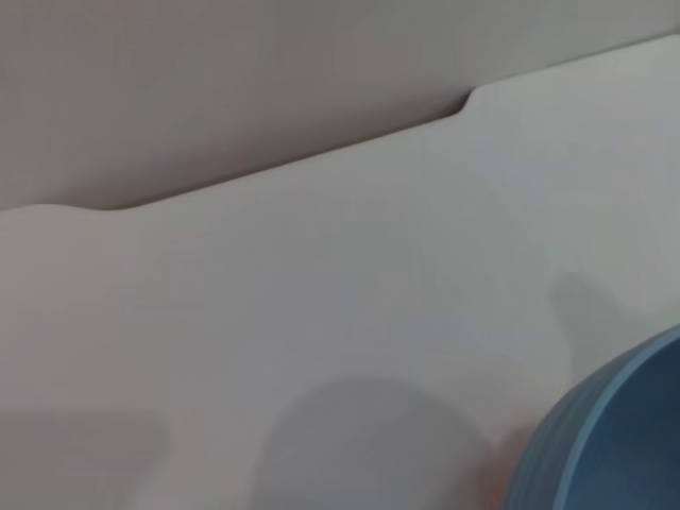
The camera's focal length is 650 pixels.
The distance from the camera to the spot at pixel 227,369 is 35.5 cm.
The distance from the camera to the spot at pixel 17,394 is 32.2 cm.
The distance from the camera to the spot at pixel 480,420 is 37.8 cm.
The distance from the camera to the spot at pixel 455,114 is 60.4 cm.
